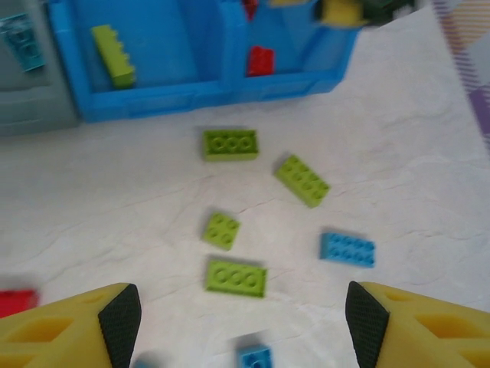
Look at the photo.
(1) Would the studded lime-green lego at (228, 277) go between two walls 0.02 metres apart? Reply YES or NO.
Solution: NO
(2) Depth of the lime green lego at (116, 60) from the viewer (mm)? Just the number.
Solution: 319
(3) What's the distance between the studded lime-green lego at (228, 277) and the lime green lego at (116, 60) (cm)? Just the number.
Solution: 26
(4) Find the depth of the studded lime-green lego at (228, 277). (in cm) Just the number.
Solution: 31
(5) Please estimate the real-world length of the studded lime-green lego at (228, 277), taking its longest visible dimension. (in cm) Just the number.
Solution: 6
